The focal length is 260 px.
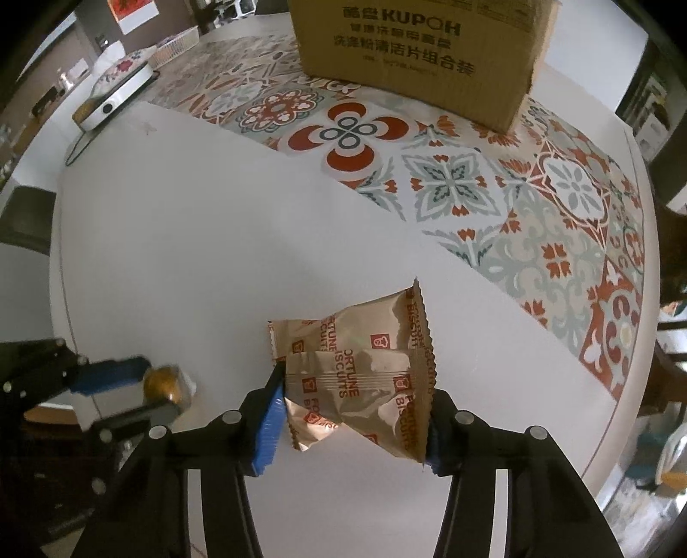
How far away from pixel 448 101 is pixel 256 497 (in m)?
0.320

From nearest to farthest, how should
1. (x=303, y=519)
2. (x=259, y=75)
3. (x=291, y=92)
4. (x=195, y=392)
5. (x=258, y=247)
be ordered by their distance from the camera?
1. (x=303, y=519)
2. (x=195, y=392)
3. (x=258, y=247)
4. (x=291, y=92)
5. (x=259, y=75)

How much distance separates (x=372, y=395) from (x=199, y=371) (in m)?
0.108

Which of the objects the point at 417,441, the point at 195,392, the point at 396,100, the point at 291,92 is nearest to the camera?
the point at 417,441

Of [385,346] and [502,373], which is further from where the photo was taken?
[502,373]

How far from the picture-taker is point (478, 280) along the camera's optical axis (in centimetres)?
13.6

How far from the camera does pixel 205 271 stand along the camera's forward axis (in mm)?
153

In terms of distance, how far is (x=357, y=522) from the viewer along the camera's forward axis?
0.101m

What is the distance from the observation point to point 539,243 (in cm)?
13.9

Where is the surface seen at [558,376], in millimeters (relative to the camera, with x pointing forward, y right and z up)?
(113, 124, -47)

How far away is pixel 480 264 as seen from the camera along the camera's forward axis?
0.139 meters

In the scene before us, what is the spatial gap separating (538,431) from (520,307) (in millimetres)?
86

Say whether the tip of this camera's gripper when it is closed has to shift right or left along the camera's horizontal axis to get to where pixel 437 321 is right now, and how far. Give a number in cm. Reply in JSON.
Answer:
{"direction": "right", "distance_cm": 4.5}

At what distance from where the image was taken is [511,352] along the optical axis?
122 mm

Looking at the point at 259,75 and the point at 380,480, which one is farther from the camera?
the point at 259,75

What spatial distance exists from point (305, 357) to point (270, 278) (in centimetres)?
6.7

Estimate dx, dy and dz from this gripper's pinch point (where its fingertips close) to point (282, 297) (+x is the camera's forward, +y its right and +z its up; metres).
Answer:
(0.013, -0.037, 0.036)

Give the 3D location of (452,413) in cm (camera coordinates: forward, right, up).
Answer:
(7.8, 3.5, -4.0)

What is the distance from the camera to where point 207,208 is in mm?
170

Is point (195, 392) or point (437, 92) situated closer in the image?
point (195, 392)

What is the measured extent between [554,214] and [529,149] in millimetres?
74

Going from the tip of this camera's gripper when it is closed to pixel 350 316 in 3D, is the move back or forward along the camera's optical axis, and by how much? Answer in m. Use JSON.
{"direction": "back", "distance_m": 0.035}

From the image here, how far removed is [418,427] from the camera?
0.077 metres

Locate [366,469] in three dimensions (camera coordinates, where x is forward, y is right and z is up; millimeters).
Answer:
(111, 10, -86)

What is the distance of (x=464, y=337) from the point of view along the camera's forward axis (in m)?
0.127

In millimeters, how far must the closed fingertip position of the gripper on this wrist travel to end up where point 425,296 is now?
54

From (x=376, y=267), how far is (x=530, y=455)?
116mm
